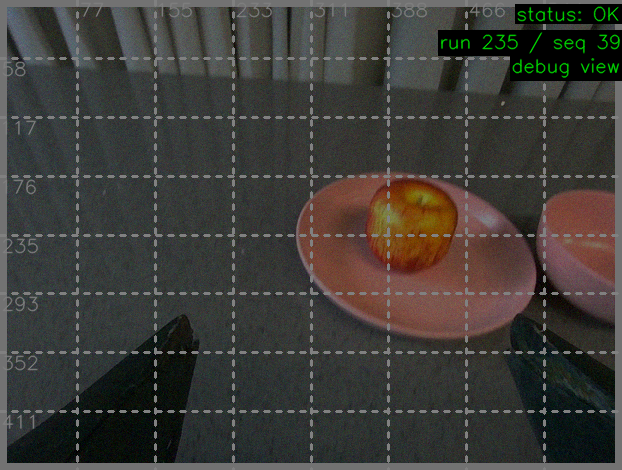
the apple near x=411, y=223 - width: 6.5 cm
